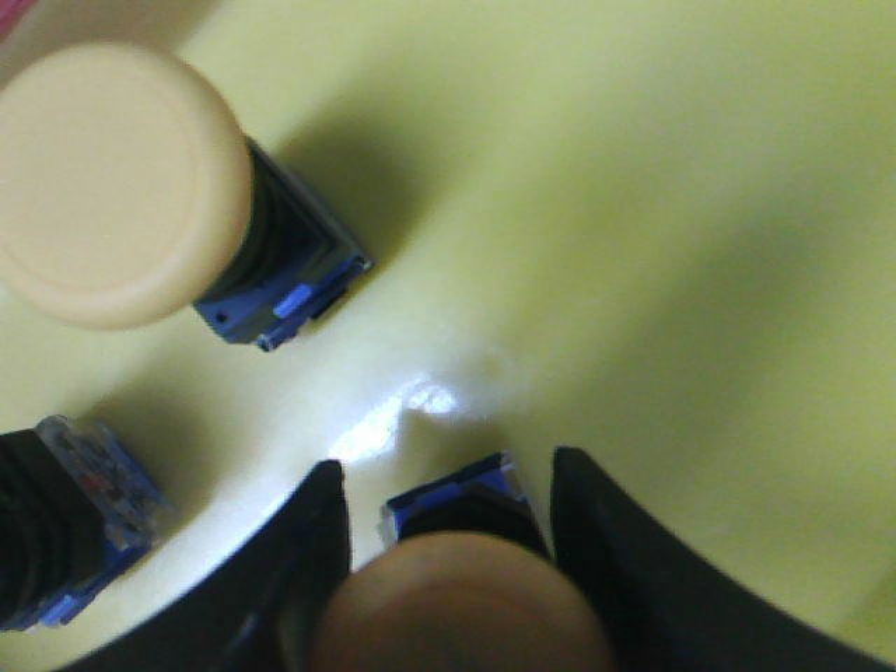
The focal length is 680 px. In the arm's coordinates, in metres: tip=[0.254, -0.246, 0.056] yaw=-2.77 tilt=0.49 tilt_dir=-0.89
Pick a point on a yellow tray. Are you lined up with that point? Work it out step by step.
Yellow tray: pixel (632, 238)
Going straight down, the gripper lands at: (457, 507)
Gap right in the image ≈ 0.038 m
Gap up in the image ≈ 0.056 m
Image right, in the arm's axes = (cos(yaw), sin(yaw)) = (cos(-2.77), sin(-2.77)) = (-0.932, -0.363)
Image up, in the arm's axes = (-sin(yaw), cos(yaw)) = (0.363, -0.932)
Move = gap right × image right + gap up × image up = 0.038 × (-0.932, -0.363) + 0.056 × (0.363, -0.932) = (-0.015, -0.066) m
New position = tip + move = (0.254, -0.246) + (-0.015, -0.066) = (0.239, -0.312) m
Length of the move = √((-0.015)² + (-0.066)²) = 0.068 m
Lined up (within 0.02 m)? 0.068 ≥ 0.02, so no
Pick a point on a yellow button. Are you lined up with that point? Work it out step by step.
Yellow button: pixel (464, 597)
Going straight down, the gripper lands at: (457, 507)
Gap right in the image ≈ 0.007 m
Gap up in the image ≈ -0.004 m
Image right, in the arm's axes = (cos(yaw), sin(yaw)) = (cos(-2.77), sin(-2.77)) = (-0.932, -0.363)
Image up, in the arm's axes = (-sin(yaw), cos(yaw)) = (0.363, -0.932)
Move = gap right × image right + gap up × image up = 0.007 × (-0.932, -0.363) + (-0.004) × (0.363, -0.932) = (-0.008, 0.001) m
New position = tip + move = (0.254, -0.246) + (-0.008, 0.001) = (0.246, -0.245) m
Length of the move = √((-0.008)² + 0.001²) = 0.008 m
Lined up (within 0.02 m)? 0.008 < 0.02, so yes
